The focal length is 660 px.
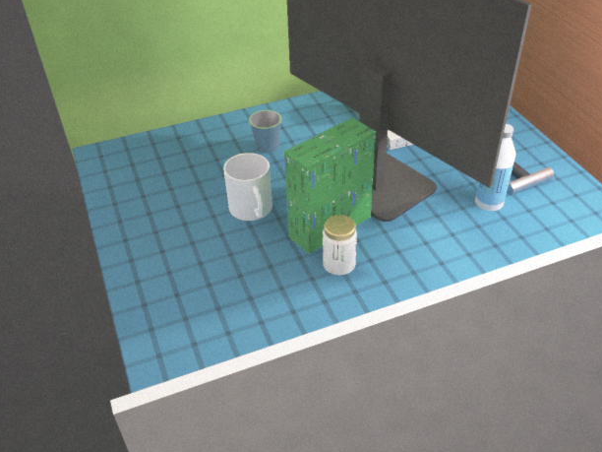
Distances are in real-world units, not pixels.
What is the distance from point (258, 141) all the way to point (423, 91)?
0.444 meters

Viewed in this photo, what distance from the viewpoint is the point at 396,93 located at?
1.225 meters

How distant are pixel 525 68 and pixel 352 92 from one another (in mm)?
613

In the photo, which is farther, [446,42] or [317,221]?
[317,221]

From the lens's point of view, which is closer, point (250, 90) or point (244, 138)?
point (244, 138)

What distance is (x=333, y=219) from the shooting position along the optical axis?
1178 millimetres

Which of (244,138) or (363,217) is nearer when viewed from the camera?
(363,217)

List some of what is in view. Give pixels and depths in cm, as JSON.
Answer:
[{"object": "jar", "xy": [339, 244], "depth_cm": 115.8}, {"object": "cup", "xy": [266, 136], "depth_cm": 146.0}, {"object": "monitor", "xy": [414, 74], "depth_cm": 116.7}, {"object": "mug", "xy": [248, 193], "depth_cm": 128.7}]

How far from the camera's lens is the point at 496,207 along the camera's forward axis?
4.366 feet

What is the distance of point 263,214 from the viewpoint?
1.336 metres

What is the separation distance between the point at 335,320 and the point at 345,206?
0.762 feet

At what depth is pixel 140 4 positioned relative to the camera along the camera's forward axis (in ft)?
5.040

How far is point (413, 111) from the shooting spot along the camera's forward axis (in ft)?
3.983

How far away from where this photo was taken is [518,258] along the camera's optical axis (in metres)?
1.237

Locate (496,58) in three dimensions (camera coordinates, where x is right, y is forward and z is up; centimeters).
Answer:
(30.3, 101.4, 25.9)

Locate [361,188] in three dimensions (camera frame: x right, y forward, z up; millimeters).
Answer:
(116, 1257, 71)

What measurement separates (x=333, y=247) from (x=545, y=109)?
817mm

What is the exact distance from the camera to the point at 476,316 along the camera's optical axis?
944 mm
